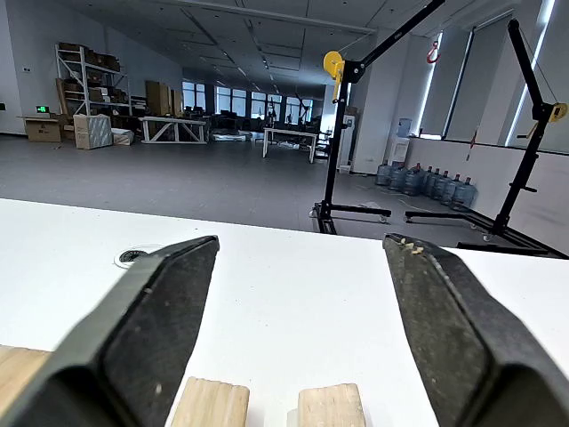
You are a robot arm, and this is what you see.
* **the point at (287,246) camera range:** 38.6 cm
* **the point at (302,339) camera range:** 22.8 cm
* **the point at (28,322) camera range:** 21.2 cm
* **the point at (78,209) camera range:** 43.4 cm
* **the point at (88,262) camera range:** 29.9 cm
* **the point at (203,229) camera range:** 41.6 cm
